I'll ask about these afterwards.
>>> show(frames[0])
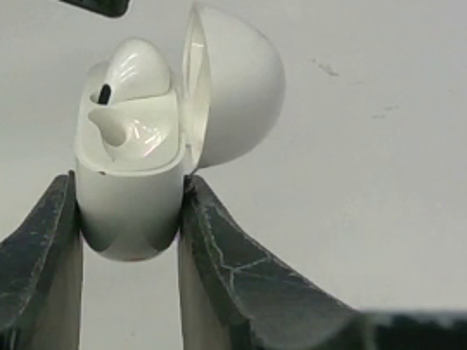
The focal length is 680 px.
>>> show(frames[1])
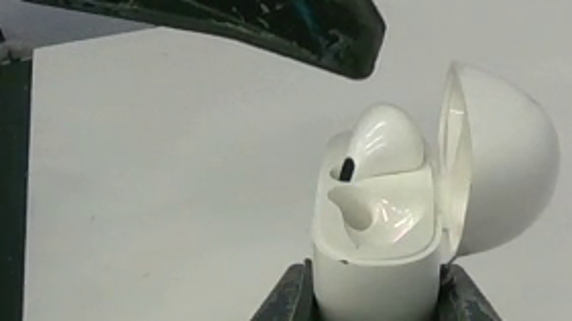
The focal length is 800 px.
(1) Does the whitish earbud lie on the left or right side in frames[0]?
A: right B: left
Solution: B: left
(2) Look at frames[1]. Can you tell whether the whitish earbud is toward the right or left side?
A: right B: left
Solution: A: right
